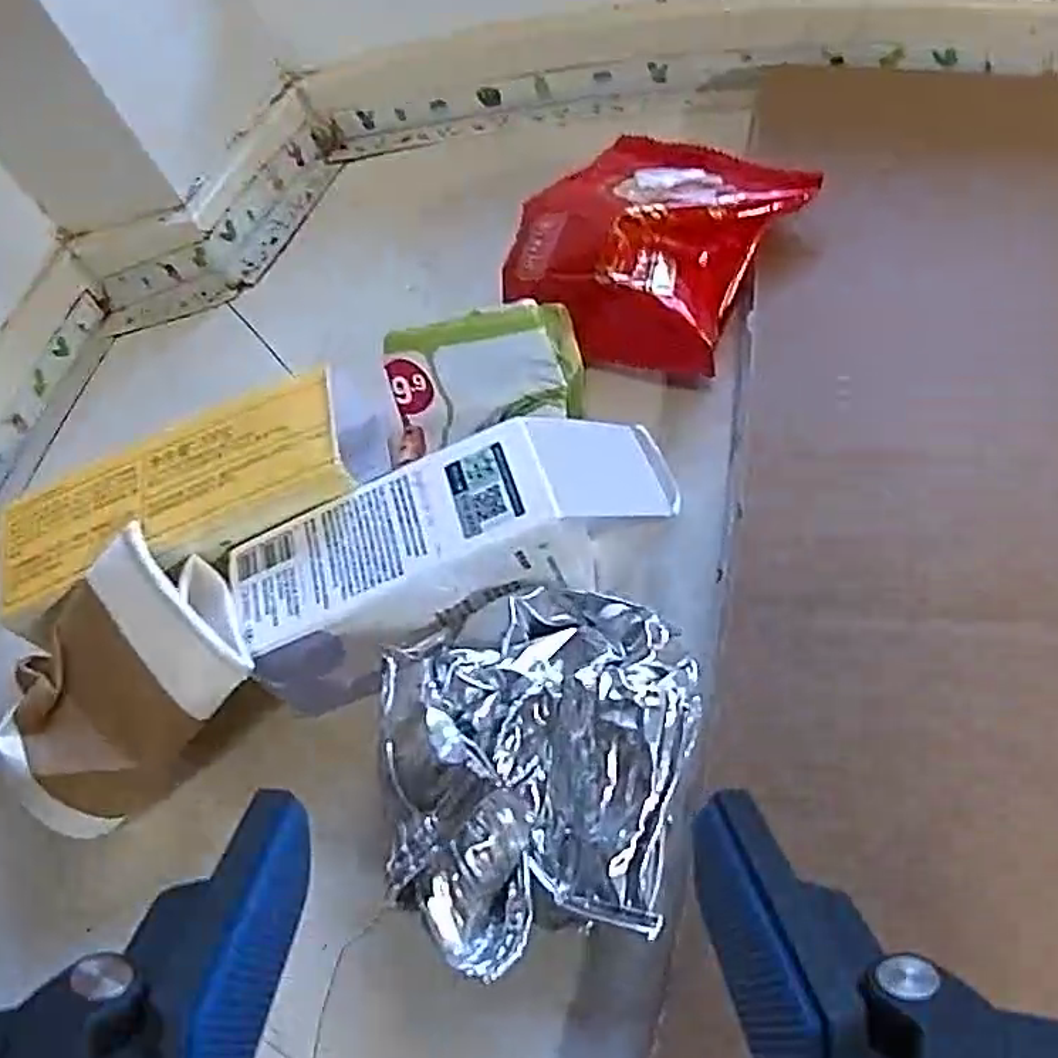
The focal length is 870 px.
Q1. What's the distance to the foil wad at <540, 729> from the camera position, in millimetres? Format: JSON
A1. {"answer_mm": 168}

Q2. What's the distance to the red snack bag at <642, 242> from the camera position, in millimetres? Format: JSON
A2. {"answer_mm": 233}

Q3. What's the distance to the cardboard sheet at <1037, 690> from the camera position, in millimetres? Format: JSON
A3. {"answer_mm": 158}

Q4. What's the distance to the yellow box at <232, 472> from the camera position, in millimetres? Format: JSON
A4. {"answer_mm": 214}

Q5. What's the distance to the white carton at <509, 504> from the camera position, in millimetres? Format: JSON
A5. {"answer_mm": 196}

